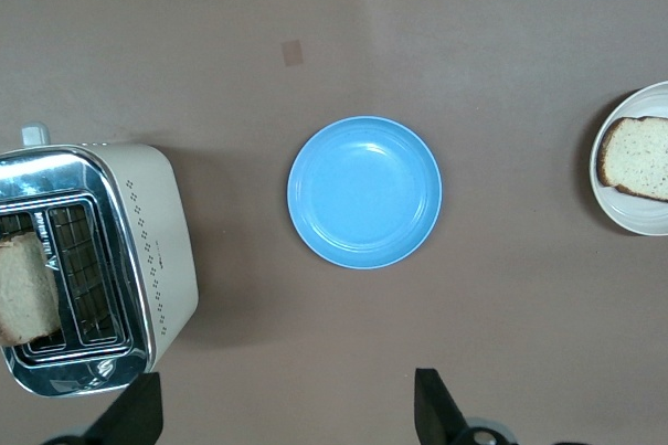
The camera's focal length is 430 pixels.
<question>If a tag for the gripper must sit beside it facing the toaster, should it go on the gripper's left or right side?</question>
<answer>Left.</answer>
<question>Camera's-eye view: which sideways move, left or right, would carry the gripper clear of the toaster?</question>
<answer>Right.</answer>
